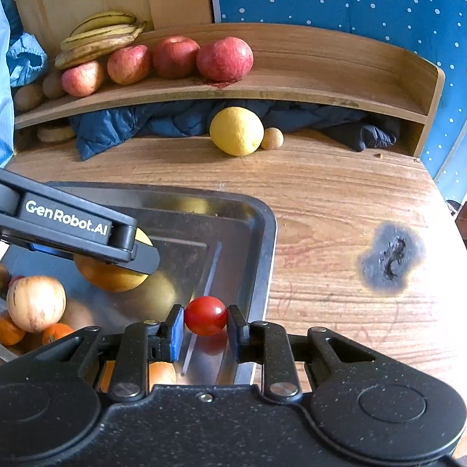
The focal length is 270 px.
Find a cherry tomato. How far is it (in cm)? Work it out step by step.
Location: (205, 313)
Edges: (205, 296), (205, 336)
Apparent size = 336 - 296 = 40 px
True size: about 2.1 cm
Distance = focal length * true size / apparent size = 270 * 2.1 / 40 = 14.2 cm
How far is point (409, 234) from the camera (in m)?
0.201
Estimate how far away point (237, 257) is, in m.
0.211
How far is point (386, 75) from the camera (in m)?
0.268
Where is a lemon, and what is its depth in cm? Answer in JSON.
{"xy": [237, 130], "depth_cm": 25.4}
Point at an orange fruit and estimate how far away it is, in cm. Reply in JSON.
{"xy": [7, 333], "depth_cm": 16.2}
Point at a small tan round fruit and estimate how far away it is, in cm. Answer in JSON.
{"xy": [273, 140], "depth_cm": 28.0}
